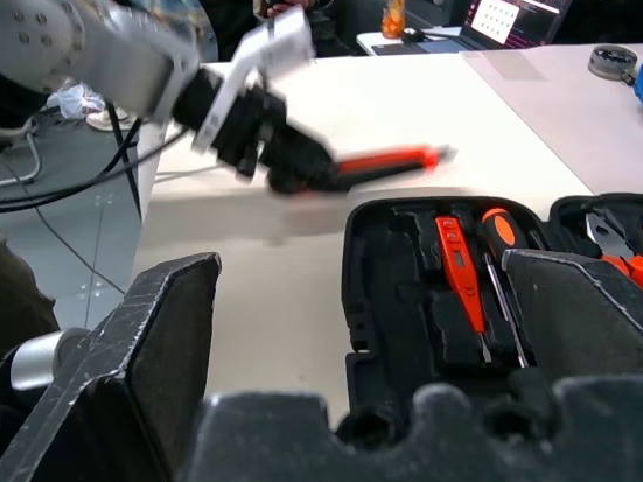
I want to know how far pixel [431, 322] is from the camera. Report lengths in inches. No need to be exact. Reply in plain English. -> Pixel [431, 322] appears at a camera distance of 11 inches.
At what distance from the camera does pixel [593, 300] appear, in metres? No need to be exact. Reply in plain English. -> In this image, the depth of pixel [593, 300] is roughly 0.07 metres.
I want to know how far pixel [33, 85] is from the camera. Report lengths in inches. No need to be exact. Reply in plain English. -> The depth of pixel [33, 85] is 11 inches.
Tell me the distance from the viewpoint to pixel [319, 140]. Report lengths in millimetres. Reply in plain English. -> From where the picture was taken, pixel [319, 140] is about 334 millimetres away.
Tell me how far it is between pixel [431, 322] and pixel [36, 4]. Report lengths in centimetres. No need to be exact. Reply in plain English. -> From pixel [431, 322] to pixel [36, 4] it is 28 centimetres.
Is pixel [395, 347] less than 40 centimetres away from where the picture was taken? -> yep
